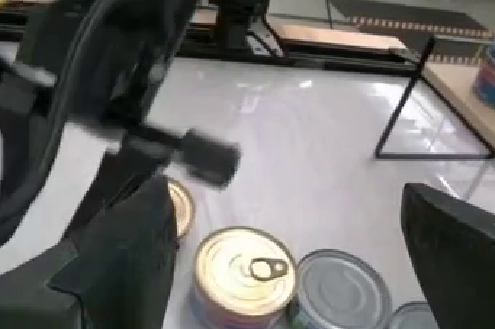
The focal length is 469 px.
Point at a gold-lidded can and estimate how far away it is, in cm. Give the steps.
Pixel: (244, 277)
Edge pixels: (192, 278), (294, 287)
Apparent size = √((294 - 192)² + (287 - 278)²) = 102 px
Physical size ≈ 8.3 cm
Distance = focal length × physical size / apparent size = 469 × 8.3 / 102 = 38.2 cm
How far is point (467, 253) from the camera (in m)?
0.079
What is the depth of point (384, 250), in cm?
49.4
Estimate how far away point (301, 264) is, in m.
0.409
